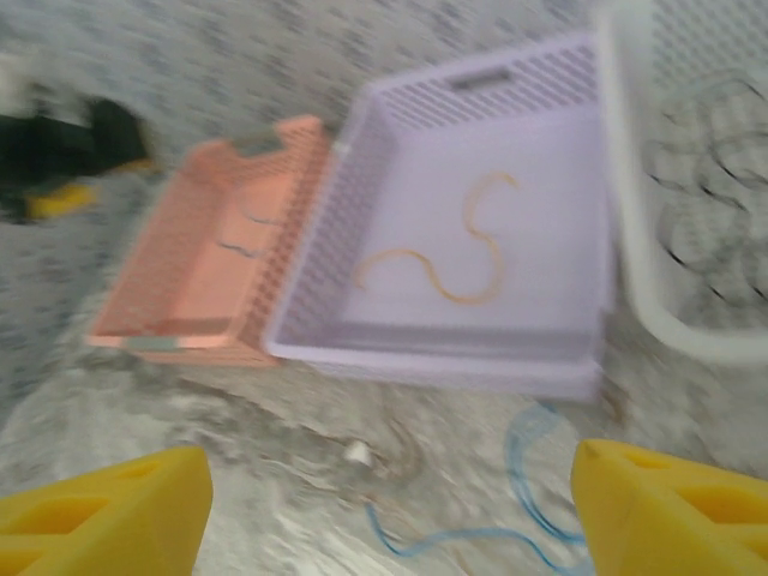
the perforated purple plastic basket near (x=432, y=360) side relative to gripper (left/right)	right
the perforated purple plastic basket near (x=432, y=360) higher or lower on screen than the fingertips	higher
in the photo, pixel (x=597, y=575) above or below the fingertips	below
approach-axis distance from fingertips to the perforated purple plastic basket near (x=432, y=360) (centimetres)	19
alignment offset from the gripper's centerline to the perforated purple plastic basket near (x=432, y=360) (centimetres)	3 right, then 10 down
